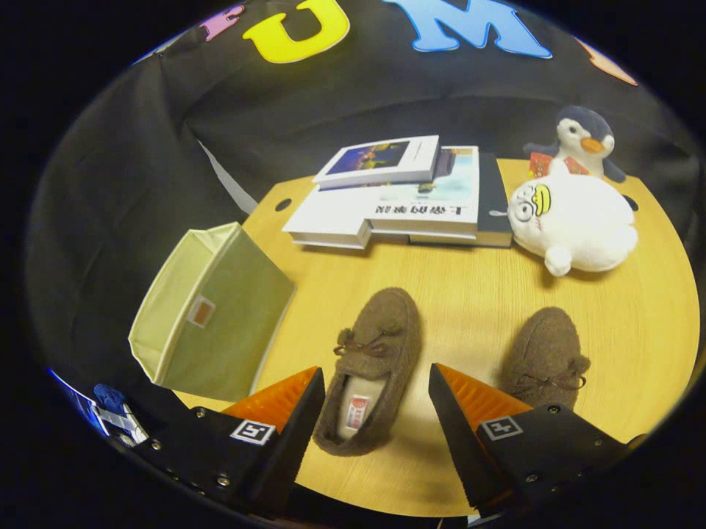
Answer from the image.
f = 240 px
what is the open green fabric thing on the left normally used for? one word storage
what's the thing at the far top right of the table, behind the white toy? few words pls a penguin plush toy
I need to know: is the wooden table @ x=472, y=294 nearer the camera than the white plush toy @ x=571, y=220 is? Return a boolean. False
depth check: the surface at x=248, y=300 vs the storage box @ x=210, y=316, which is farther The surface at x=248, y=300
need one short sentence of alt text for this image A fisheye view of a gripper over a wooden table with brown shoes, books, plush toys and a green fabric bin.
